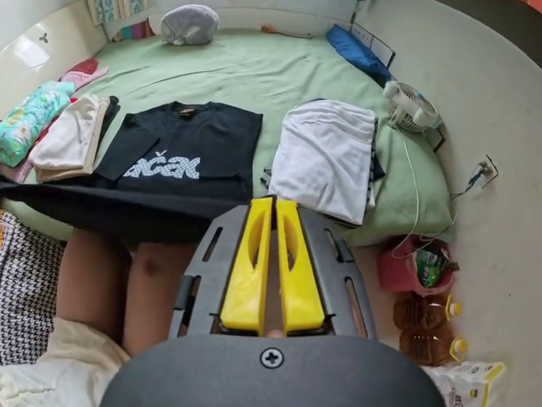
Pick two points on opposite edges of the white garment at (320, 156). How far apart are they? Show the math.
True span ~ 25.4 cm
Edge pixels: (278, 146), (369, 168)
Span in the image = sqrt((369 - 278)**2 + (168 - 146)**2) = 94 px
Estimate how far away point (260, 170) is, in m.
0.504
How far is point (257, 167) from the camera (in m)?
0.507
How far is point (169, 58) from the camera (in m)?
0.824
